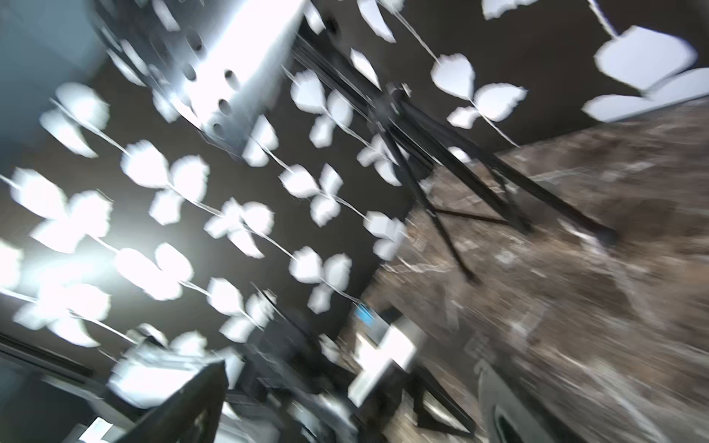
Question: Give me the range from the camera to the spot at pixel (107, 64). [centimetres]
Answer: 61.1 cm

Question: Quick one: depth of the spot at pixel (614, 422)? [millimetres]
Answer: 233 mm

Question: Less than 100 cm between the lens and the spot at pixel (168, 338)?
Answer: yes

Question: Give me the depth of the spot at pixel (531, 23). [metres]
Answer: 0.358 m

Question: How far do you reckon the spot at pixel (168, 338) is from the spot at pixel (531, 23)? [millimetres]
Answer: 1023 mm

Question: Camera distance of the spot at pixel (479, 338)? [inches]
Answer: 15.6 in

